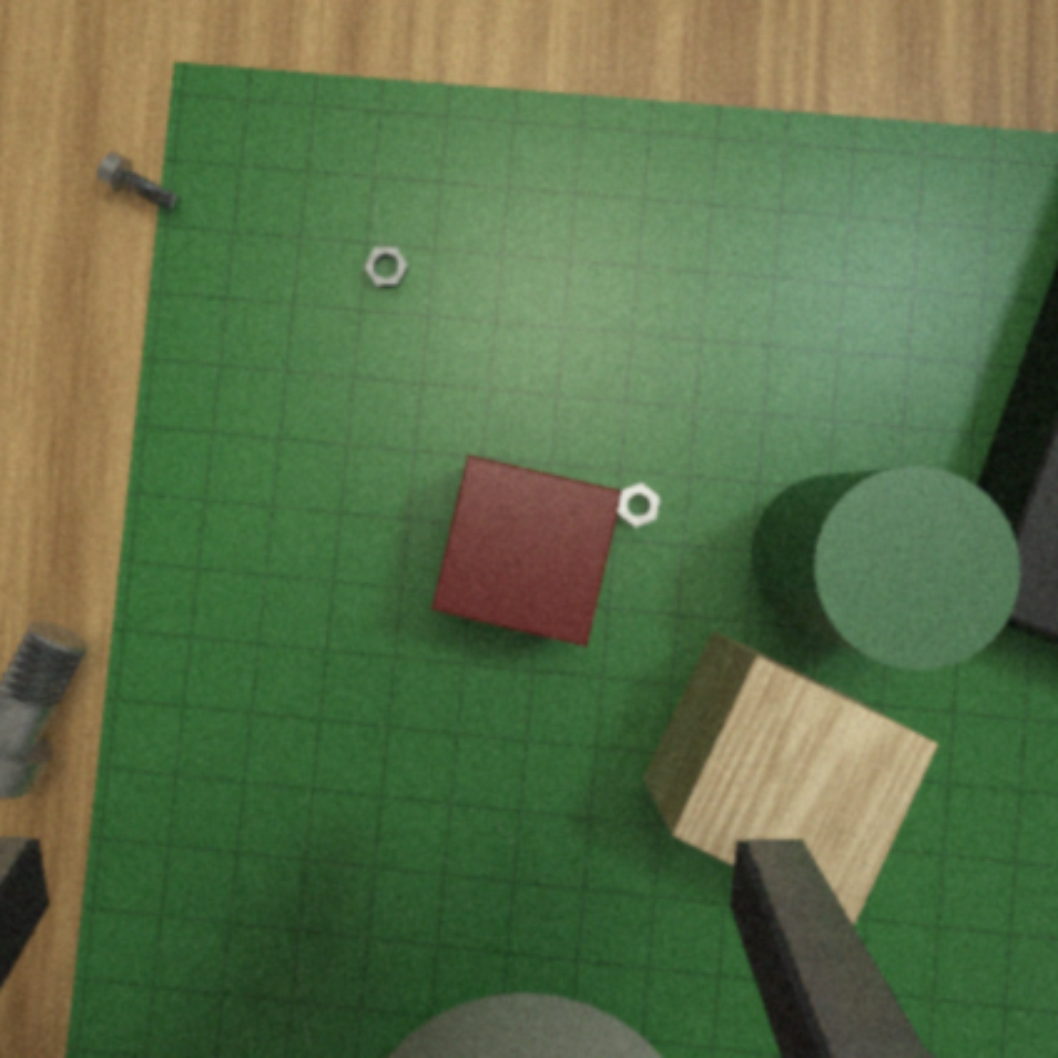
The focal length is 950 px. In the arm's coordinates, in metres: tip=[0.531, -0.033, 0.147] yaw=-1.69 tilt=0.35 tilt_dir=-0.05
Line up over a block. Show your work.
Block: at (526, 551)
Spot straight below the gripper: (449, 668)
Offset right in the image ≈ 0.019 m
Offset up in the image ≈ 0.033 m
Image right, in the arm's axes = (cos(yaw), sin(yaw)) = (cos(-1.69), sin(-1.69)) = (-0.119, -0.993)
Image up, in the arm's axes = (-sin(yaw), cos(yaw)) = (0.993, -0.119)
Move = offset right * image right + offset up * image up = 0.019 * (-0.119, -0.993) + 0.033 * (0.993, -0.119) = (0.031, -0.023) m
New position = tip + move = (0.531, -0.033) + (0.031, -0.023) = (0.562, -0.056) m
Length of the move = sqrt(0.031^2 + (-0.023)^2) = 0.039 m
Already lined up (within 0.02 m)? 0.039 >= 0.02, so no
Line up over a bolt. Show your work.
Bolt: at (13, 718)
Spot straight below the gripper: (449, 668)
Offset right in the image ≈ -0.105 m
Offset up in the image ≈ -0.011 m
Image right, in the arm's axes = (cos(yaw), sin(yaw)) = (cos(-1.69), sin(-1.69)) = (-0.119, -0.993)
Image up, in the arm's axes = (-sin(yaw), cos(yaw)) = (0.993, -0.119)
Move = offset right * image right + offset up * image up = -0.105 * (-0.119, -0.993) + (-0.011) * (0.993, -0.119) = (0.002, 0.106) m
New position = tip + move = (0.531, -0.033) + (0.002, 0.106) = (0.533, 0.073) m
Length of the move = sqrt(0.002^2 + 0.106^2) = 0.106 m
Already lined up (within 0.02 m)? 0.106 >= 0.02, so no
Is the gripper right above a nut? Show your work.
Nut: at (650, 504)
Spot straight below the gripper: (449, 668)
Offset right in the image ≈ 0.052 m
Offset up in the image ≈ 0.043 m
Image right, in the arm's axes = (cos(yaw), sin(yaw)) = (cos(-1.69), sin(-1.69)) = (-0.119, -0.993)
Image up, in the arm's axes = (-sin(yaw), cos(yaw)) = (0.993, -0.119)
Move = offset right * image right + offset up * image up = 0.052 * (-0.119, -0.993) + 0.043 * (0.993, -0.119) = (0.037, -0.057) m
New position = tip + move = (0.531, -0.033) + (0.037, -0.057) = (0.568, -0.090) m
Length of the move = sqrt(0.037^2 + (-0.057)^2) = 0.068 m
Lined up (within 0.02 m)? 0.068 >= 0.02, so no
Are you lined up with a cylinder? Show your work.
Cylinder: at (889, 563)
Spot straight below the gripper: (449, 668)
Offset right in the image ≈ 0.094 m
Offset up in the image ≈ 0.030 m
Image right, in the arm's axes = (cos(yaw), sin(yaw)) = (cos(-1.69), sin(-1.69)) = (-0.119, -0.993)
Image up, in the arm's axes = (-sin(yaw), cos(yaw)) = (0.993, -0.119)
Move = offset right * image right + offset up * image up = 0.094 * (-0.119, -0.993) + 0.030 * (0.993, -0.119) = (0.019, -0.097) m
New position = tip + move = (0.531, -0.033) + (0.019, -0.097) = (0.550, -0.130) m
Length of the move = sqrt(0.019^2 + (-0.097)^2) = 0.099 m
Lined up (within 0.02 m)? 0.099 >= 0.02, so no
